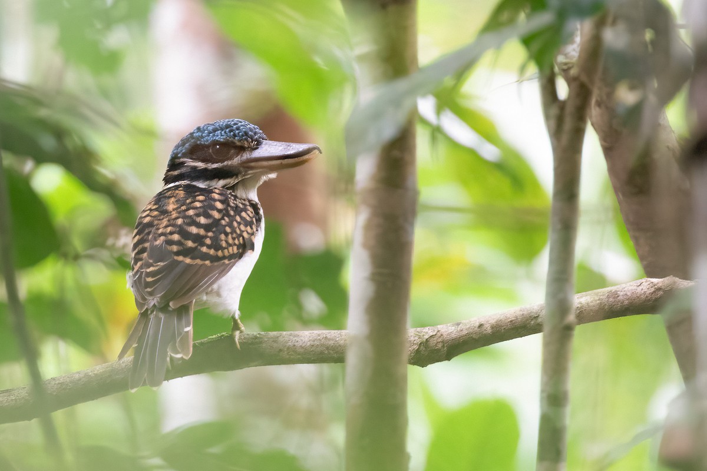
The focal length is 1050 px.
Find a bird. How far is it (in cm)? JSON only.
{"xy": [201, 239], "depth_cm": 76.4}
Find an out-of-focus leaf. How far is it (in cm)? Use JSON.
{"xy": [421, 84], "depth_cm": 64.1}
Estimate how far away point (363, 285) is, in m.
0.665
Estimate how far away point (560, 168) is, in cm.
65.5
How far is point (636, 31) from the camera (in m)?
0.679
